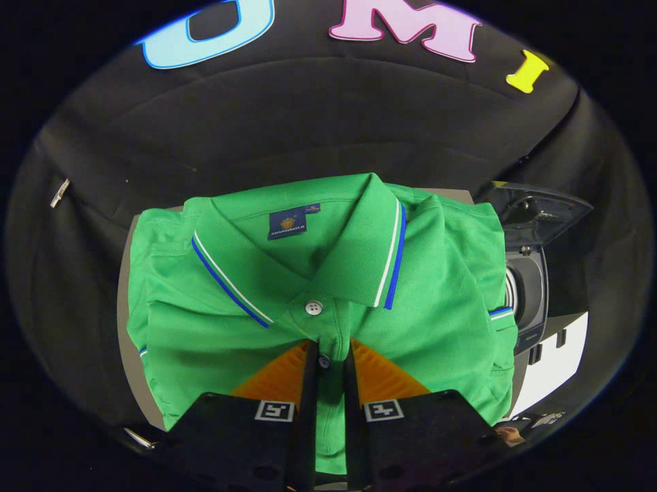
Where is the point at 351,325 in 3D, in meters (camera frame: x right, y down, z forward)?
(0.014, 0.058, 0.133)

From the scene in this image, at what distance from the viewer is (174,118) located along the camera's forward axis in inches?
14.59

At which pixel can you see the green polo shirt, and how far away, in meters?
[327,272], 0.144 meters

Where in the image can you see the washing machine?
[530, 294]

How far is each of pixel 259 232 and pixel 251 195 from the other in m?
0.04

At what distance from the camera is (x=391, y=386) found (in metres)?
0.08

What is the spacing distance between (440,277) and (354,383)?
4.21 inches

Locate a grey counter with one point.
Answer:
(125, 301)

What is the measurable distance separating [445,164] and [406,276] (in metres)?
0.81

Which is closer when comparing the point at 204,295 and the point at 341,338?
the point at 341,338

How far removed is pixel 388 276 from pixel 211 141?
0.62m

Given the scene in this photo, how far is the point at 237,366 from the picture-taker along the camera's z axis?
121 mm

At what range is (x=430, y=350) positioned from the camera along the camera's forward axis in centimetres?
12.2

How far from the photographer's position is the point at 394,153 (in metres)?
0.67

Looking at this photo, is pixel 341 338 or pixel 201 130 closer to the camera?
pixel 341 338

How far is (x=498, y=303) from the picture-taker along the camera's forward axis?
5.64 inches

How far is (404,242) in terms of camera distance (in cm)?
15.7

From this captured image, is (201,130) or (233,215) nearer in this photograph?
(233,215)

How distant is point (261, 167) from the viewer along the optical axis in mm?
655

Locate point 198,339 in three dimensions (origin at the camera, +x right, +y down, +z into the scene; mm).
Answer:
(-98, 79, 133)
